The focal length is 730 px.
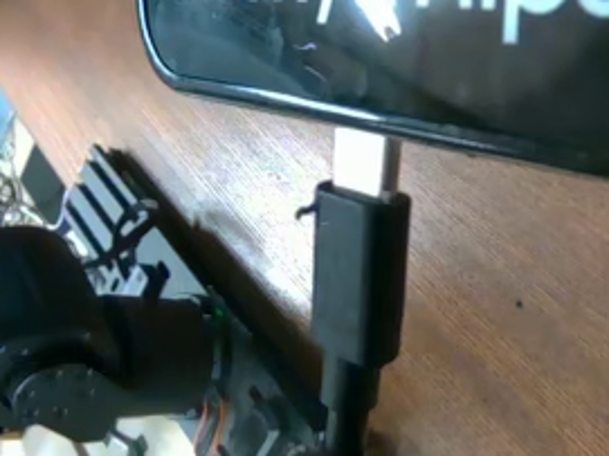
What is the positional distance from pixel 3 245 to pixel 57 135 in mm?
312

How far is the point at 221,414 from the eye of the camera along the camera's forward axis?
1.258ft

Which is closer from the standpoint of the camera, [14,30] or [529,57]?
[529,57]

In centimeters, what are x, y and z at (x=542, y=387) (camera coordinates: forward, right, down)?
(30.2, 10.1, 6.7)

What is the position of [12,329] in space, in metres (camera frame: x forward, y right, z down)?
(0.299, -0.116, 0.040)

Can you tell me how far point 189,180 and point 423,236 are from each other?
0.193 metres

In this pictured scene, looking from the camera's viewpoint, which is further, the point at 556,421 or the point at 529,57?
the point at 556,421

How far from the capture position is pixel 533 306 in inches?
12.21

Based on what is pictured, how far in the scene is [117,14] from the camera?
58.2 centimetres

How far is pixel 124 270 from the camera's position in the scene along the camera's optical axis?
46.6 centimetres

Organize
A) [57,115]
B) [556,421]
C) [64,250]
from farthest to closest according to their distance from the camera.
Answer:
[57,115] > [64,250] > [556,421]

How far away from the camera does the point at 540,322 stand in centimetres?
30.7

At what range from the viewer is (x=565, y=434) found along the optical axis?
0.293 metres

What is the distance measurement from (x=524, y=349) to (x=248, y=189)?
203 mm

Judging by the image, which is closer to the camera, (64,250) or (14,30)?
(64,250)

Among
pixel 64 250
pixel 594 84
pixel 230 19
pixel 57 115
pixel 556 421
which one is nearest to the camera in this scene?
pixel 594 84

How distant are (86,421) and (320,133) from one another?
192 millimetres

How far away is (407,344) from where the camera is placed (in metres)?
0.352

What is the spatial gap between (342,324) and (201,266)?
371 mm

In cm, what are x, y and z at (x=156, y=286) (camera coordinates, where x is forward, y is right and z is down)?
(44.3, -8.7, 3.5)

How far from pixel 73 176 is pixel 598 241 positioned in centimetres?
43.2

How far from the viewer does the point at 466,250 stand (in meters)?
0.337

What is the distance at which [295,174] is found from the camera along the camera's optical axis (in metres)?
0.421
